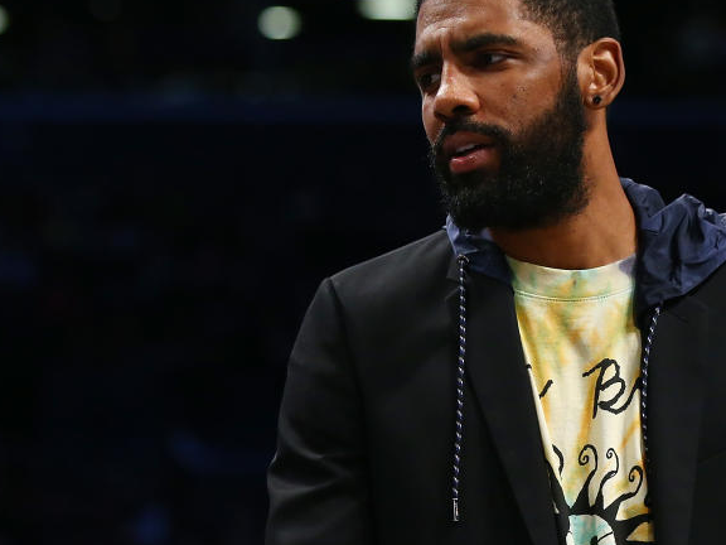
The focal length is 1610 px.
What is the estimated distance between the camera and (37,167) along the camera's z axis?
1335 cm

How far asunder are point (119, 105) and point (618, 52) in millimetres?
11434

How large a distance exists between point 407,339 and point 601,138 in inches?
14.9

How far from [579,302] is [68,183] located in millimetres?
11718

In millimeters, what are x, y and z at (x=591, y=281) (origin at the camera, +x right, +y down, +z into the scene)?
(304, 12, 2125)

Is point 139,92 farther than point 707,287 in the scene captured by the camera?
Yes

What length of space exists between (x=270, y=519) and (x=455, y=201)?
48cm

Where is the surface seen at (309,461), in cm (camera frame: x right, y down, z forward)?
(-7, 25, 210)

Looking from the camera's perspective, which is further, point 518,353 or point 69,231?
point 69,231

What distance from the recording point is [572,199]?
2.11 metres

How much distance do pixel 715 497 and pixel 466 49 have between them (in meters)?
0.65

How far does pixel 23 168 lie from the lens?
13345 millimetres

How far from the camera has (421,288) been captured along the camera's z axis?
2.16 meters

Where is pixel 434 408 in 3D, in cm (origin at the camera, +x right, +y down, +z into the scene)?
(9, 18, 209)

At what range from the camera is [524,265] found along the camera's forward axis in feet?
7.06

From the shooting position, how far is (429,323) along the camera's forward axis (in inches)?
84.1

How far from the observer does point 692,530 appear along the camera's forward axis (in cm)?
200

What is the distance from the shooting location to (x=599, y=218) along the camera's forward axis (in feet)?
7.05

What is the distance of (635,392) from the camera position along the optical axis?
208 centimetres

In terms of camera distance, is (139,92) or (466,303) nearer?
(466,303)

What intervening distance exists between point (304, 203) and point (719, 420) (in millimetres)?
11932
